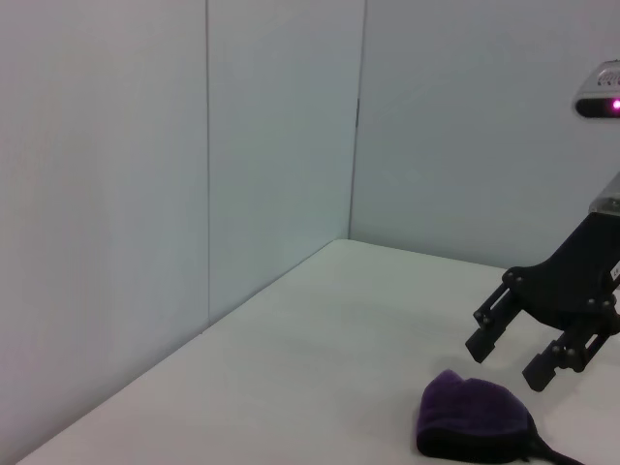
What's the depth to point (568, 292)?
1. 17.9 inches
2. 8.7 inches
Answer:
1.
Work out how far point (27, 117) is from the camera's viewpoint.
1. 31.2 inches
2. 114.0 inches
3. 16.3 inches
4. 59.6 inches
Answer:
3.
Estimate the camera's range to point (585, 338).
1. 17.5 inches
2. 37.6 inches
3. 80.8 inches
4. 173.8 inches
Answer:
1.
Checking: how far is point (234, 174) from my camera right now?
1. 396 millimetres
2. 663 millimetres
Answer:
2.
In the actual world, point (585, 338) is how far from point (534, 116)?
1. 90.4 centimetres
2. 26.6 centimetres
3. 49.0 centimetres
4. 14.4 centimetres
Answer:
3.
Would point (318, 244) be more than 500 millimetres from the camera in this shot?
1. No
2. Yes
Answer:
2.
